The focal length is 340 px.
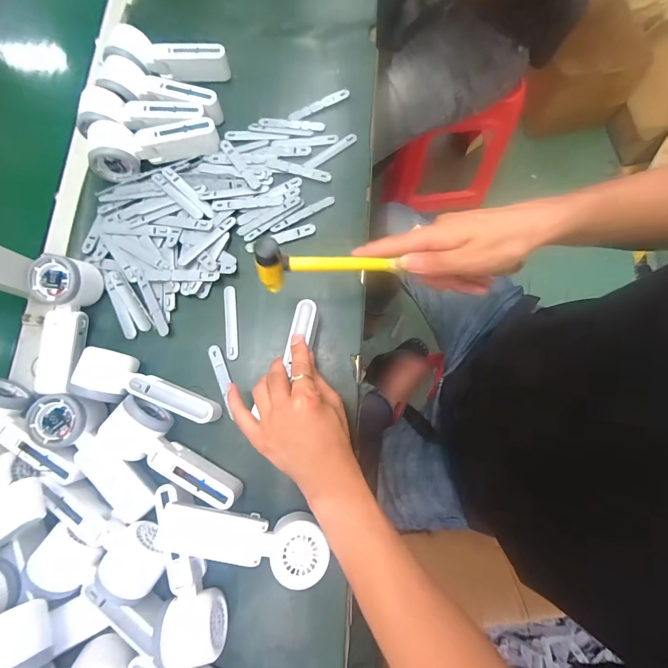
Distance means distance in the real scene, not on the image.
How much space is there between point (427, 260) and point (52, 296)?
424 millimetres

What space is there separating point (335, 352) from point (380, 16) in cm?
86.9

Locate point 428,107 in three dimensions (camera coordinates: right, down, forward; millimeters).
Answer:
(201, -482, 717)

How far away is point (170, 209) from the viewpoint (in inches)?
17.76

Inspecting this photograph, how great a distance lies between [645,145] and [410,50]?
3.405 feet

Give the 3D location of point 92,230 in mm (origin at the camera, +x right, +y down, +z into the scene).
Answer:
(-325, -139, 454)

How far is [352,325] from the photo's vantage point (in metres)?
0.42

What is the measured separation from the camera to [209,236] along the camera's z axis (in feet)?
1.43

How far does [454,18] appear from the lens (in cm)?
64.4

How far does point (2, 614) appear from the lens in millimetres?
297

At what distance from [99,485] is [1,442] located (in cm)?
11.3

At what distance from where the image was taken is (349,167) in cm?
46.7

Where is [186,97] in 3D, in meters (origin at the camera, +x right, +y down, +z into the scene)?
(-0.199, -0.320, 0.456)

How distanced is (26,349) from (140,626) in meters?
0.35

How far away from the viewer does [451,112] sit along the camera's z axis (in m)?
0.74

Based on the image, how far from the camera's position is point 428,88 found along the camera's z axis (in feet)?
2.26

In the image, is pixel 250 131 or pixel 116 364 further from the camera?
pixel 250 131

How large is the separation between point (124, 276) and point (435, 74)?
2.269 feet

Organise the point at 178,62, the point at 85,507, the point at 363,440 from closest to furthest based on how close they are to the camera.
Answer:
the point at 85,507 < the point at 178,62 < the point at 363,440

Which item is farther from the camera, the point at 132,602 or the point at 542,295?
the point at 542,295

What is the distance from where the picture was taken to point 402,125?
74.6 cm

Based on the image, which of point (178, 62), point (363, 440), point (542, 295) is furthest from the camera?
point (542, 295)
